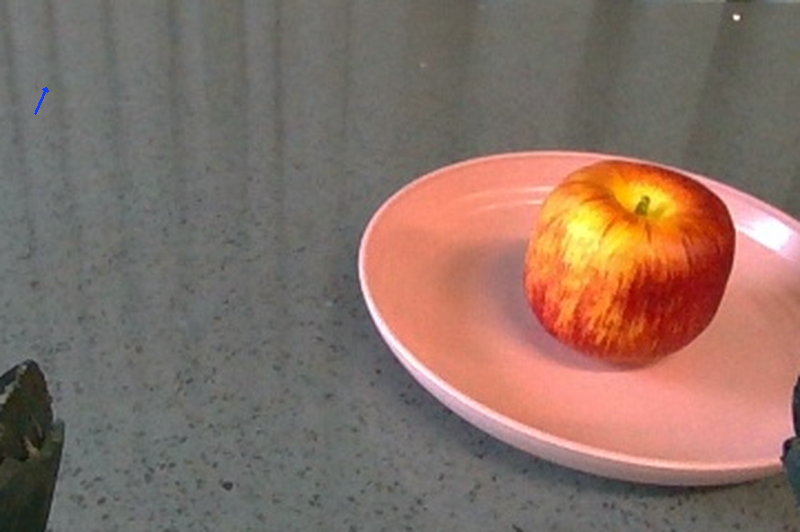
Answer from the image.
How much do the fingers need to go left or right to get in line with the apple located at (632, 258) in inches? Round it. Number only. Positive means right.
4
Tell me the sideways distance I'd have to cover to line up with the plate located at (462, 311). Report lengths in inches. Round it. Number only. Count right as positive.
2
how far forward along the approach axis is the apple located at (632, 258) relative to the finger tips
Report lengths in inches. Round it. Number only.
6
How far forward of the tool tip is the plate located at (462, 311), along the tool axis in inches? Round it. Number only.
8
